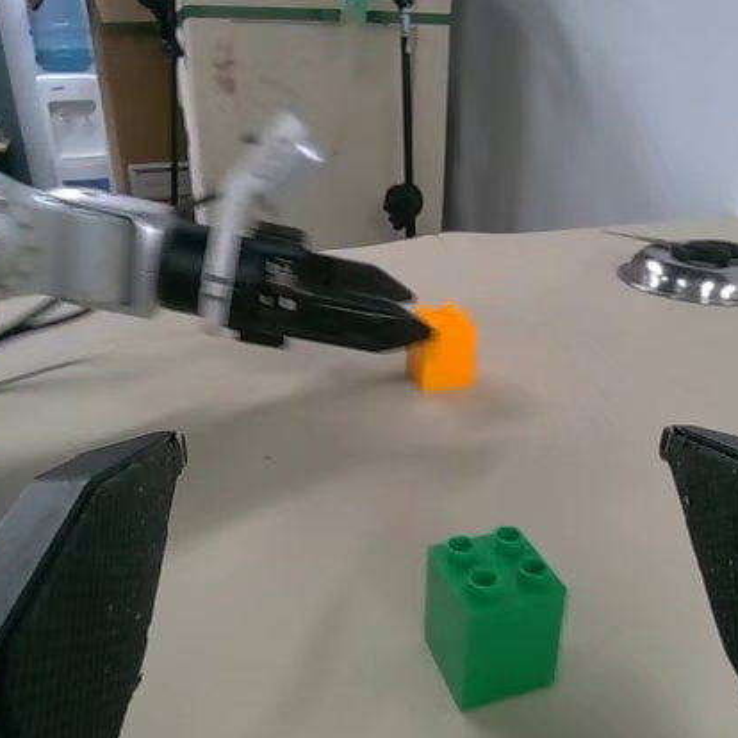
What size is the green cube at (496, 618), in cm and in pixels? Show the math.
Real span ≈ 4.9 cm
Edges: (472, 536), (520, 694)
Span in the image = √((520 - 472)² + (694 - 536)²) = 165 px
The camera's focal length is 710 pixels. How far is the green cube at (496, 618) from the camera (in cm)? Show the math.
Depth = focal length × real span / span in the image = 710 × 4.9 / 165 = 21.1 cm
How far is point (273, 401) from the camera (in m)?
0.386
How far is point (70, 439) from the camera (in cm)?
34.8
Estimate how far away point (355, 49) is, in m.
1.043
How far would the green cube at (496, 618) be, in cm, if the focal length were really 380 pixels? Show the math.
Depth = focal length × real span / span in the image = 380 × 4.9 / 165 = 11.3 cm
